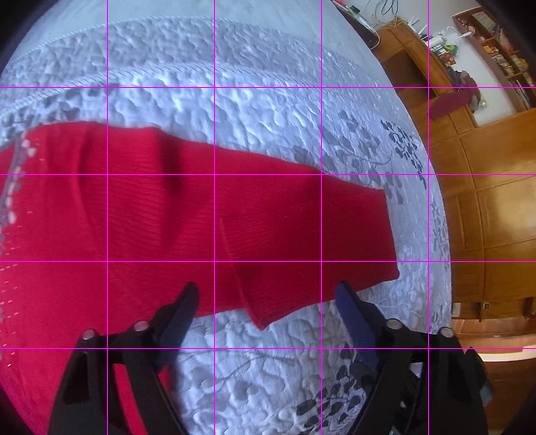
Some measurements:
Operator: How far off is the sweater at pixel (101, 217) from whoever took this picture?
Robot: 107 mm.
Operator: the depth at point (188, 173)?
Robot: 141 mm.
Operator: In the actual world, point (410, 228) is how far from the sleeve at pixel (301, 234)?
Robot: 217 mm.
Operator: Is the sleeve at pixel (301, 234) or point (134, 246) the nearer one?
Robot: Point (134, 246).
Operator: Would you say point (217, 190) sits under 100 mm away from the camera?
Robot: No.
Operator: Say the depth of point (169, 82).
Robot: 143 mm.
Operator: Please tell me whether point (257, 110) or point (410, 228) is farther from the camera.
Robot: Point (410, 228).
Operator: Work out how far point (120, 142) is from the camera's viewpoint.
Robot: 119 mm.
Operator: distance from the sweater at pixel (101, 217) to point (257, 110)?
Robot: 164 mm.
